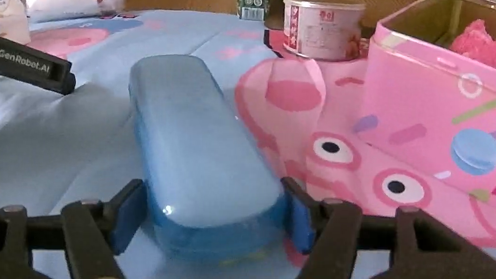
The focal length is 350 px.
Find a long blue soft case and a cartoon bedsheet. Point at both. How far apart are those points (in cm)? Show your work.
Long blue soft case: at (190, 127), depth ≈ 14.4 cm
Cartoon bedsheet: at (21, 141), depth ≈ 20.8 cm
Difference across the image ≈ 11.7 cm
Depth difference = 20.8 − 14.4 = 6.4 cm
Total distance = √(difference across the image² + depth difference²) = √(11.7² + 6.4²) = 13.3 cm
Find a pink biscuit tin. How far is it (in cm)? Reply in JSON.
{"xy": [477, 103], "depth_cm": 13.6}
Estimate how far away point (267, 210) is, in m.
0.107
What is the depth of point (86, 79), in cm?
29.7
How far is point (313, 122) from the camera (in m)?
0.216
